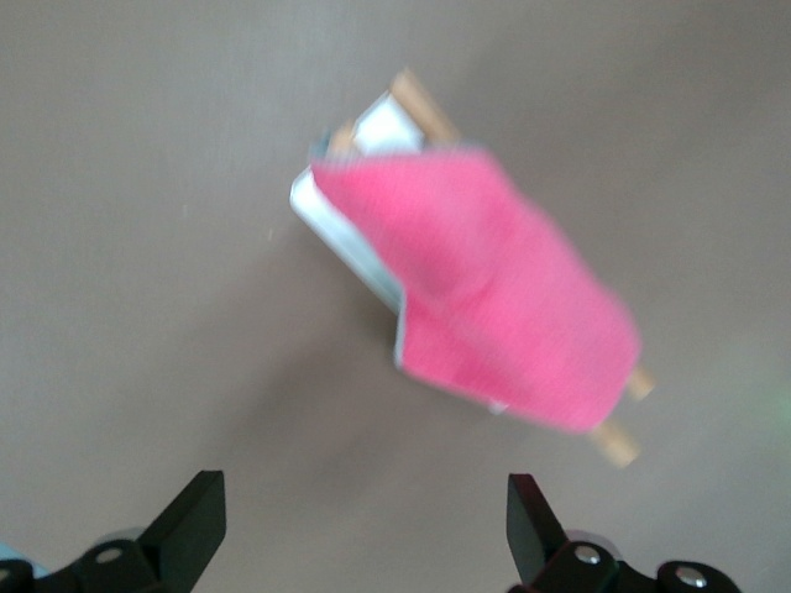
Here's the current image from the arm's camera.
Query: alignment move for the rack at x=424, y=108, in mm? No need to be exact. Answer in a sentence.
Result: Shift it 22 millimeters to the right and 149 millimeters up.
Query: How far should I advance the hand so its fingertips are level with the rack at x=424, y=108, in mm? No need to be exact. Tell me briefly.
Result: Close to 79 millimeters.
